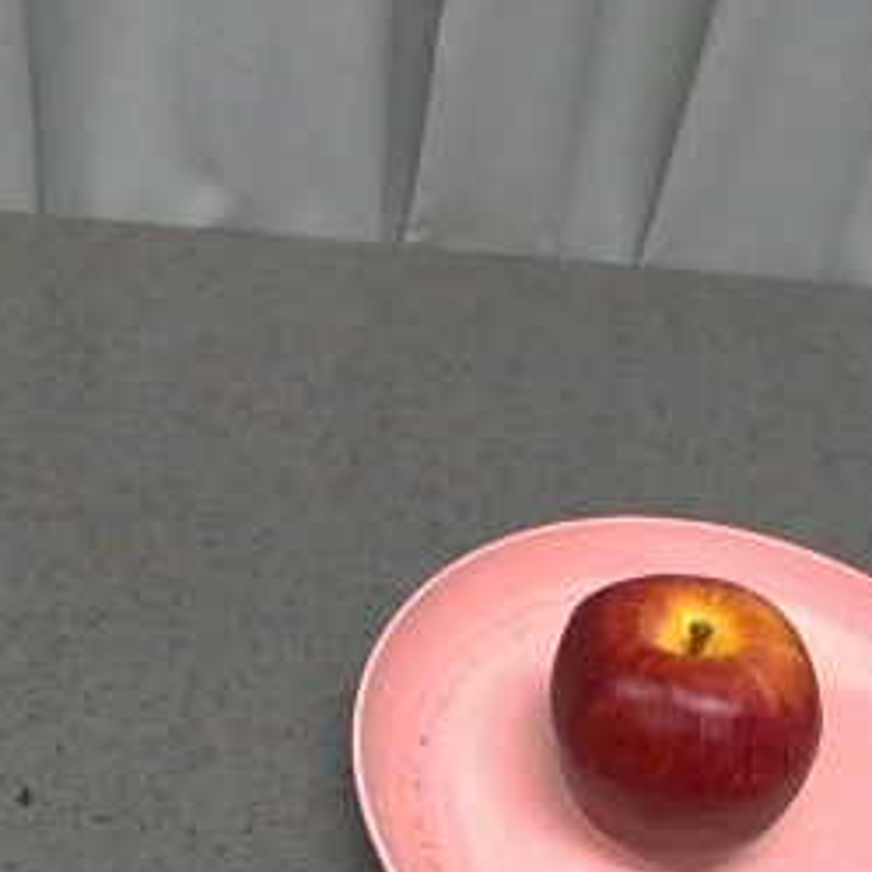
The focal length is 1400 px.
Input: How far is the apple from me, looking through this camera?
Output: ~0.386 meters
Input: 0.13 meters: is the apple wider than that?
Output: no
